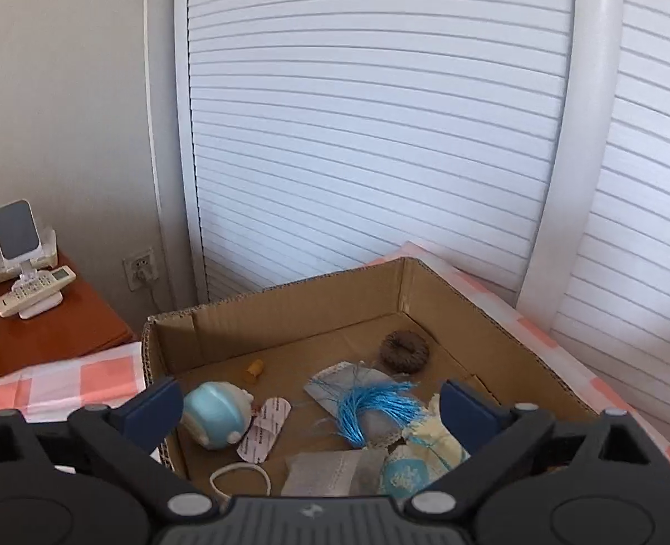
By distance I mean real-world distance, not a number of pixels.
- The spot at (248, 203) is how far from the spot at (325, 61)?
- Around 33.3 centimetres.
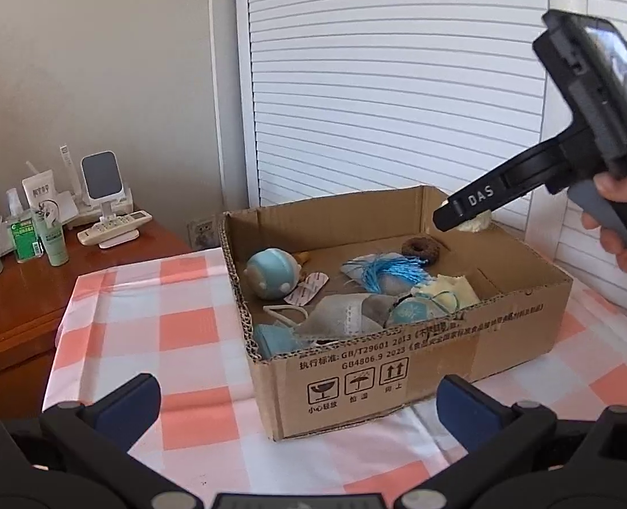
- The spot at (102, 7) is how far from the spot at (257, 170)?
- Around 57.1 centimetres.
